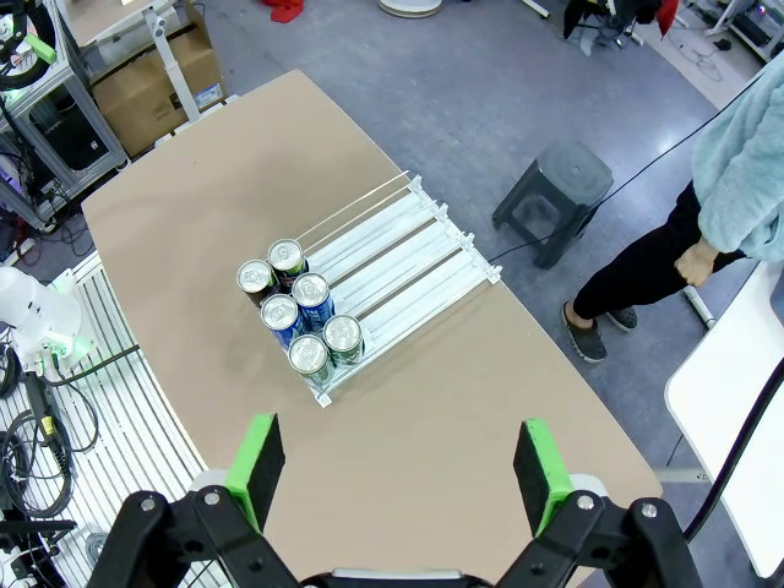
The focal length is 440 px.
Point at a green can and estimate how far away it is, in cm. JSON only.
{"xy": [344, 339], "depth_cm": 58.2}
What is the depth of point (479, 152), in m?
1.940
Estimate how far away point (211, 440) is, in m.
0.663
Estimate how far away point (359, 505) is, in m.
0.641
